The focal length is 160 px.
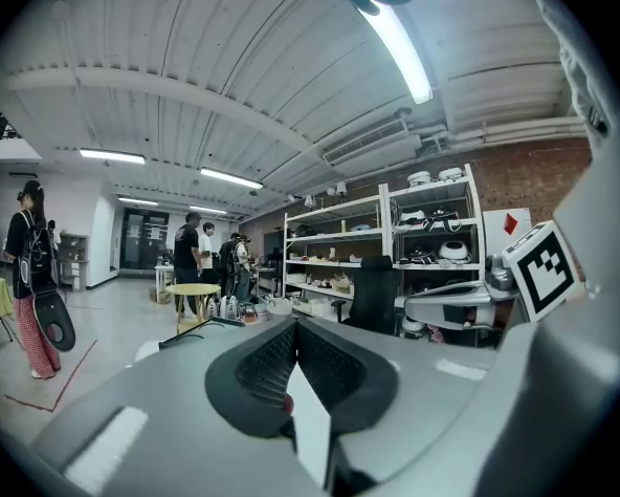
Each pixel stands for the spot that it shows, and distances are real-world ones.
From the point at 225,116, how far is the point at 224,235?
442.8 cm

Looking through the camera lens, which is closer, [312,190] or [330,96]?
[330,96]

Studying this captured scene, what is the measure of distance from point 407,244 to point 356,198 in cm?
122.1

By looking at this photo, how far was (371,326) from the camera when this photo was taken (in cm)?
138.8

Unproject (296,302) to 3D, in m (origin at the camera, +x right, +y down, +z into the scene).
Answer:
(-0.232, 0.988, 2.801)

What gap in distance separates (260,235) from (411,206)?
451.3 cm

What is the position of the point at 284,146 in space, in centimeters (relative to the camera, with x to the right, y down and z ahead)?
(-41.0, -170.5, 232.0)

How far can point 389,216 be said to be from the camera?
1.758m

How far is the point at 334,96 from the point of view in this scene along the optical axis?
4.521ft

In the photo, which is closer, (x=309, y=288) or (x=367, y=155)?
(x=367, y=155)

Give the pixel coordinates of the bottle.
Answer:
(286, 404)

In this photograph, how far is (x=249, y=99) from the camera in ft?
4.396

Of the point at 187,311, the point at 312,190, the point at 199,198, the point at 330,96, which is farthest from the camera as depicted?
the point at 199,198

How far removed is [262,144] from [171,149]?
66.98 inches

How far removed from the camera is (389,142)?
1777 millimetres

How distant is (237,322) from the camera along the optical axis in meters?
0.495

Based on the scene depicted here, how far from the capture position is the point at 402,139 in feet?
5.418

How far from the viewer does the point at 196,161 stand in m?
2.434
